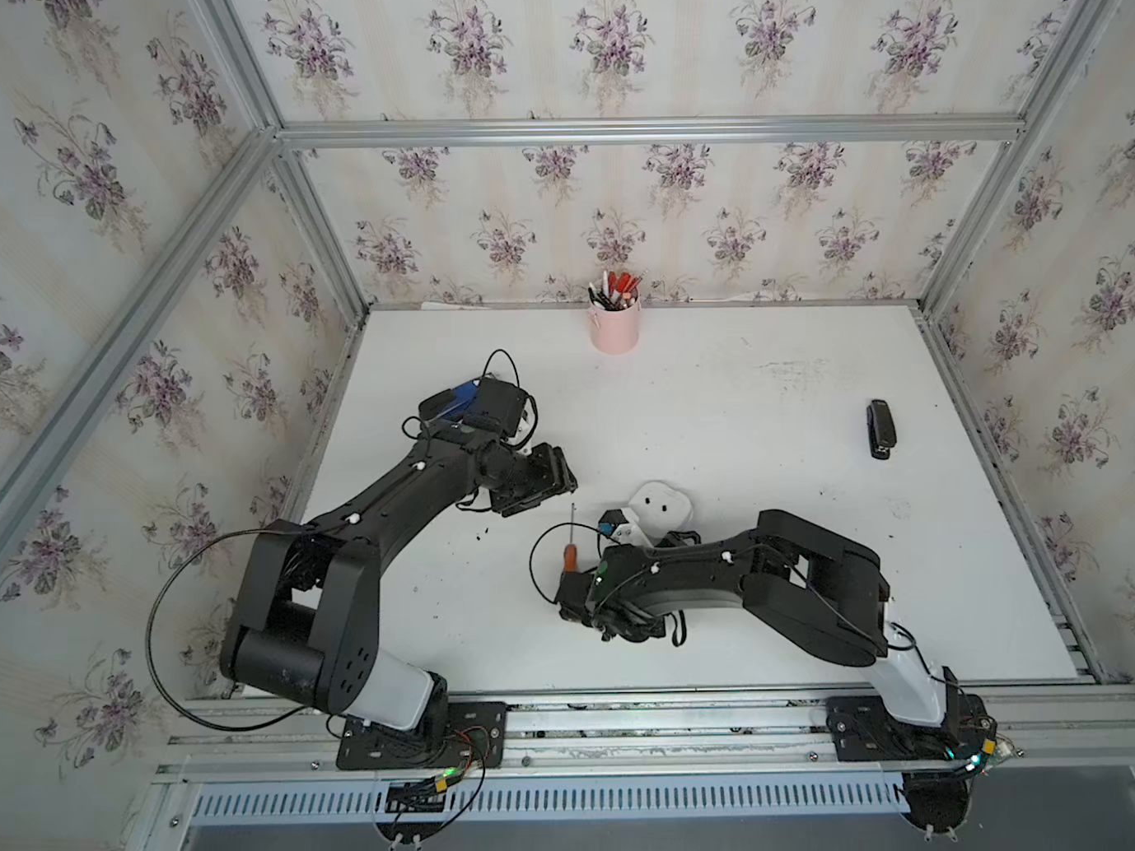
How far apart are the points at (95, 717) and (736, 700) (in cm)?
73.2
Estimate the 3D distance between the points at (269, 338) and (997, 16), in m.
1.202
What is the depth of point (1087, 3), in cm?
82.7
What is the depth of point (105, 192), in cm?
67.3
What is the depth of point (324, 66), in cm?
90.0
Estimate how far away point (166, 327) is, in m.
0.706
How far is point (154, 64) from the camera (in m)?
0.741
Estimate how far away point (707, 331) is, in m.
1.201
